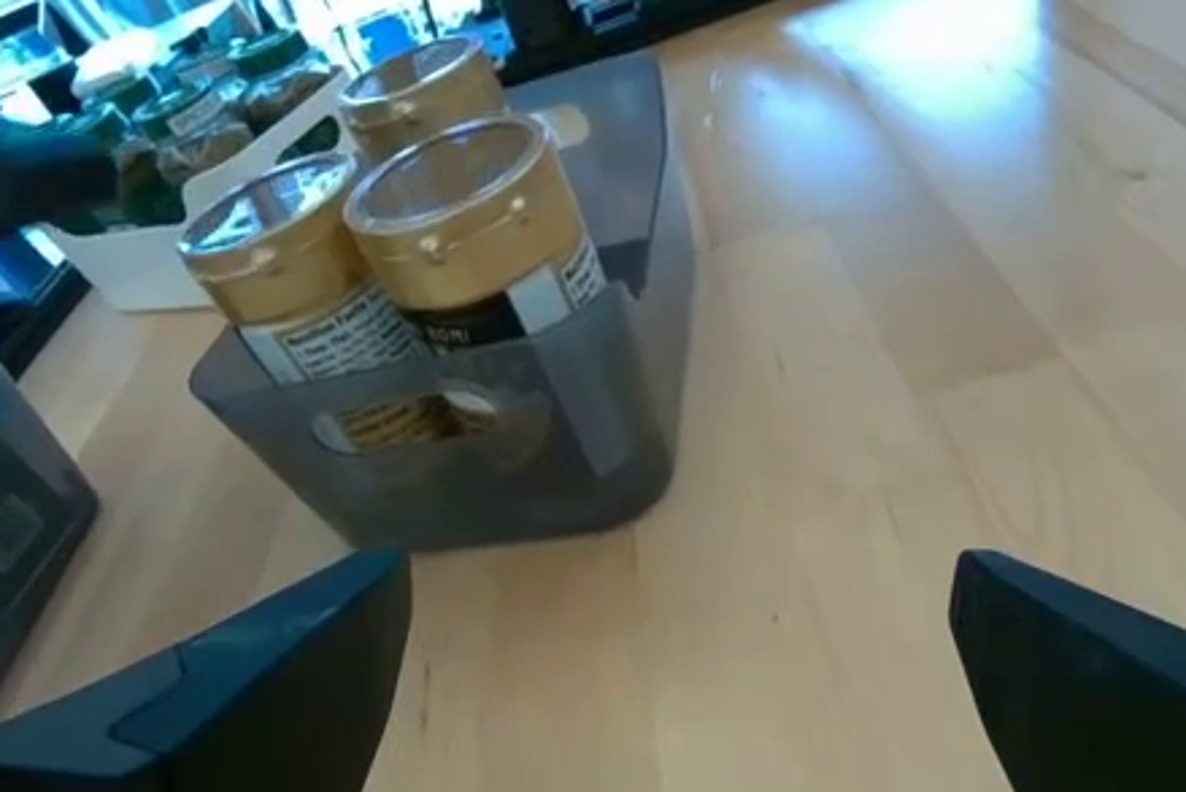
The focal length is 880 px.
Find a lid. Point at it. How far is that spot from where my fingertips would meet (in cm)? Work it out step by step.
Where the fingertips would meet: at (685, 591), depth ≈ 11.0 cm
Lid: at (276, 50), depth ≈ 48.3 cm
Forward = object depth - fingertip depth = 48.3 - 11.0 = 37.3 cm
Right of the fingertips ≈ -19.2 cm
Down from the fingertips ≈ -23.4 cm
Distance = √(forward² + right² + down²) = √(37.3² + (-19.2)² + (-23.4)²) = 48.0 cm
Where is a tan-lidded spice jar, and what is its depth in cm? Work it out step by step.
Position in the image: (430, 87)
Edge pixels: (346, 125), (494, 66)
Size in the image = √((494 - 346)² + (125 - 66)²) = 159 px
Real size ≈ 5.6 cm
Distance = focal length · real size / size in the image = 880 · 5.6 / 159 = 31.0 cm
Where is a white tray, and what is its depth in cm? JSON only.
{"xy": [131, 266], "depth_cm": 50.8}
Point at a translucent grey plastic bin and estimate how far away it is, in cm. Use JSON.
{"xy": [563, 471], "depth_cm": 25.8}
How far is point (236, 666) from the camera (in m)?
0.07
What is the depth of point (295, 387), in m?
0.24
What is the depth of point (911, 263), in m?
0.32
